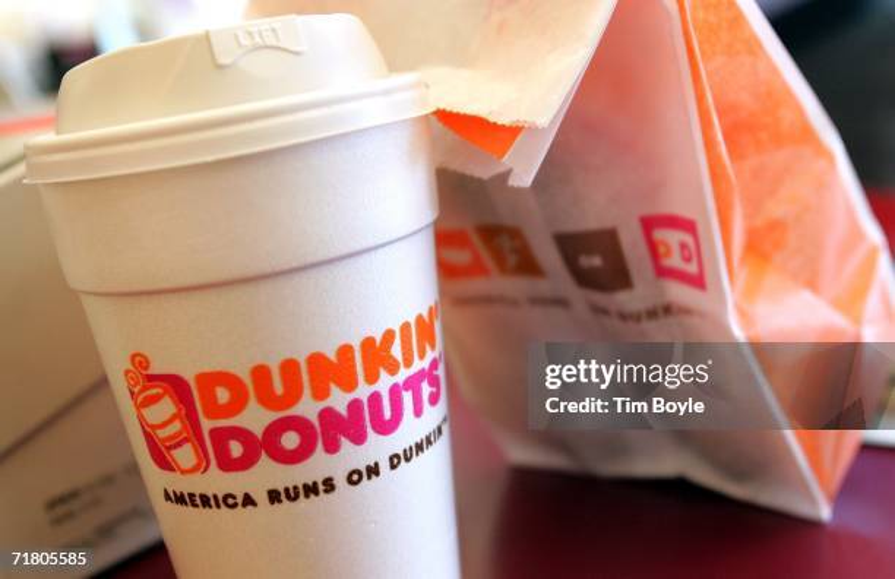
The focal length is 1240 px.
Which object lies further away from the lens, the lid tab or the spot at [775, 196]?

spot at [775, 196]

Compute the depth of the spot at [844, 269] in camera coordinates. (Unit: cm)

36.9

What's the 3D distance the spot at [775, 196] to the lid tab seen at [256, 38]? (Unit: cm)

15.8

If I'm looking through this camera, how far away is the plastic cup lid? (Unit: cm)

27.9

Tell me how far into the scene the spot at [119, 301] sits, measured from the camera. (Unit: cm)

28.9

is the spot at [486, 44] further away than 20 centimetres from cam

yes

